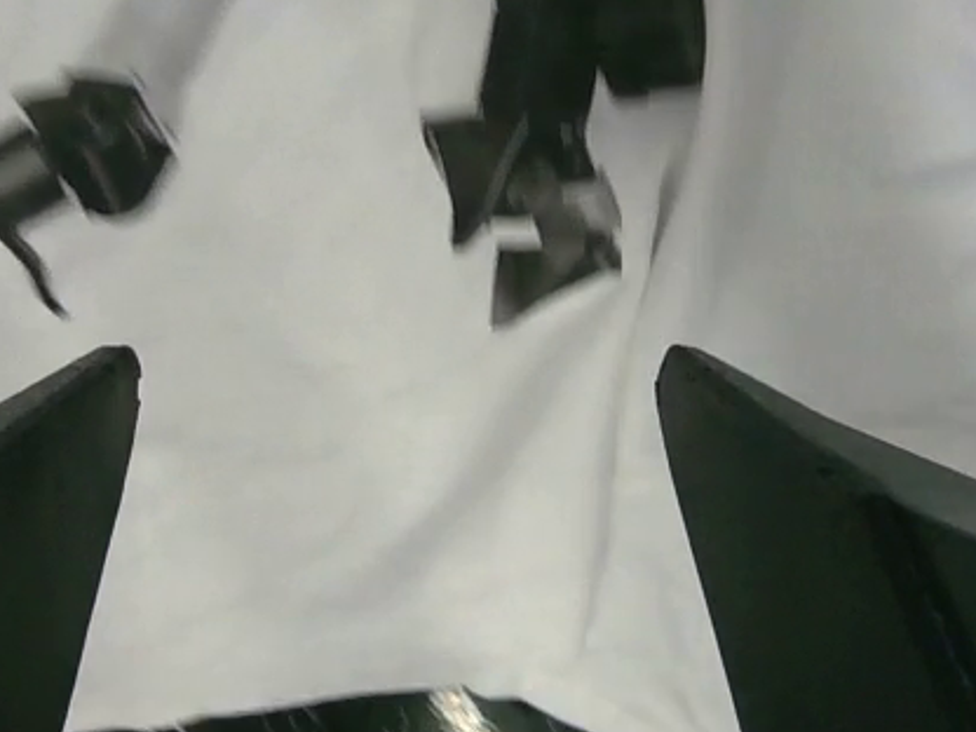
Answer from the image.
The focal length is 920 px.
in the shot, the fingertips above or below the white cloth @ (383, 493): Above.
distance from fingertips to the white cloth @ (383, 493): 22.8 cm.
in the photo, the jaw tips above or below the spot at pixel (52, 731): Above.
